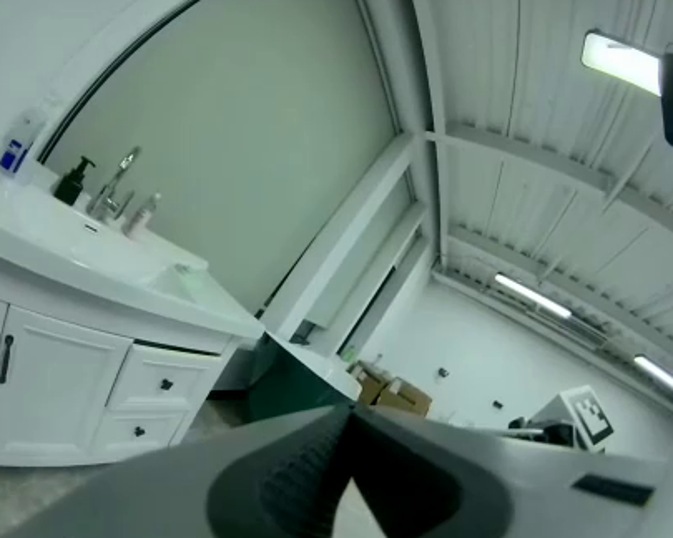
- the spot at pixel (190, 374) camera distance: 0.66 m
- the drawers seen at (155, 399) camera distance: 0.59 m
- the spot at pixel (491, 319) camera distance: 3.77 m
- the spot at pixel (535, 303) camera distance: 3.18 m
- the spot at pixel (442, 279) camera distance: 4.12 m
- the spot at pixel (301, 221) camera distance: 1.70 m
